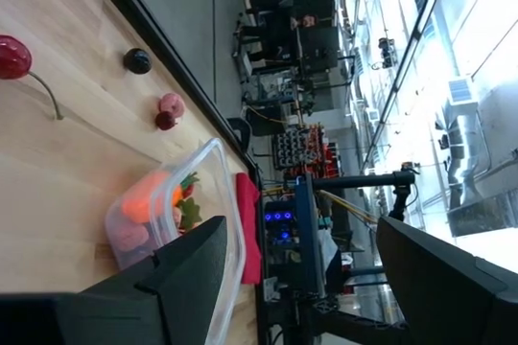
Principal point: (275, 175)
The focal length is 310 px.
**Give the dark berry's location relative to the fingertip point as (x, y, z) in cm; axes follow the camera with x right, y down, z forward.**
[-14.8, -13.4, 20.0]

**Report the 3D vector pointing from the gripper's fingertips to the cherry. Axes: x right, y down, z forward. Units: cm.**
[-16.2, -8.5, 6.2]

